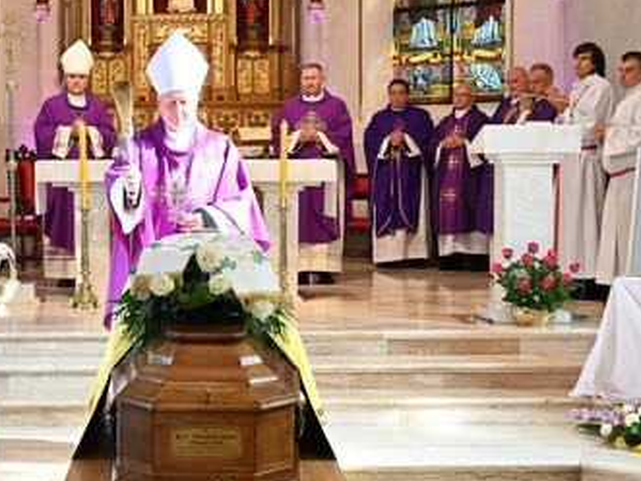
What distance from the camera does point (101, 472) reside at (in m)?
3.68

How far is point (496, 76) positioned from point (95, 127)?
5579 mm

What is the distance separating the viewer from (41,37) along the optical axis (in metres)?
16.4

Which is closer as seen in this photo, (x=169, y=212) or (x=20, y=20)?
(x=169, y=212)

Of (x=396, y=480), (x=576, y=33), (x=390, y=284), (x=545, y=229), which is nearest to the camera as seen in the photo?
(x=396, y=480)

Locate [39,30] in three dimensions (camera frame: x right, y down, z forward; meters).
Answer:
(-3.44, -2.59, 16.45)

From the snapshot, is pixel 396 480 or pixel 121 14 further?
pixel 121 14

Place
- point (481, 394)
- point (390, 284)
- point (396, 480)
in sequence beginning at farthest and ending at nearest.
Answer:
point (390, 284), point (481, 394), point (396, 480)

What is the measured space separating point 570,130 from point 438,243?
4.41m

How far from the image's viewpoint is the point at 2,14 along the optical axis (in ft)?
53.5

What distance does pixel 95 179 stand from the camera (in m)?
9.91

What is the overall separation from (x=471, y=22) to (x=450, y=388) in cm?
867

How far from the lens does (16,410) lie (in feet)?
23.9

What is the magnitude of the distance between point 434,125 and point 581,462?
881 centimetres

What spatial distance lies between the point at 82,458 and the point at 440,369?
4.30 meters

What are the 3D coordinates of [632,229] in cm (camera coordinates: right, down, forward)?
(172, -6, 776)

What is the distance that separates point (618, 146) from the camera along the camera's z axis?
10.1 m

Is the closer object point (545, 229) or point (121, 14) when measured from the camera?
point (545, 229)

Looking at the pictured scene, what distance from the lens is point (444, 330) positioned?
27.9 ft

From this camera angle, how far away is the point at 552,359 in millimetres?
8255

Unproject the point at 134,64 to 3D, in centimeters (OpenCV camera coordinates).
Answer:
(-222, -210, 1610)

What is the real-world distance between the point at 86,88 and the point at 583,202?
169 inches

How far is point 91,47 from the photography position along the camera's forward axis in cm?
1612
